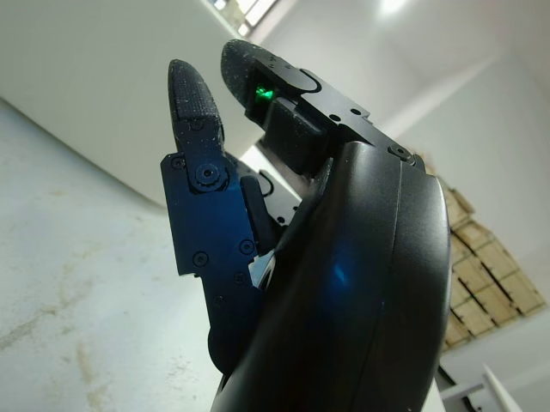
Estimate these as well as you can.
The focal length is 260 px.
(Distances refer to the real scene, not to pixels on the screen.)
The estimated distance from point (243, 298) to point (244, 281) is 0.5 cm.
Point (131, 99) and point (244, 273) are 20.6 cm apart.
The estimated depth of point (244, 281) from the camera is 7.2 cm.
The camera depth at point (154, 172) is 24.8 cm.
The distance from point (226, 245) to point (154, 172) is 20.3 cm.
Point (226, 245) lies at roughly 7.4 cm from the camera.
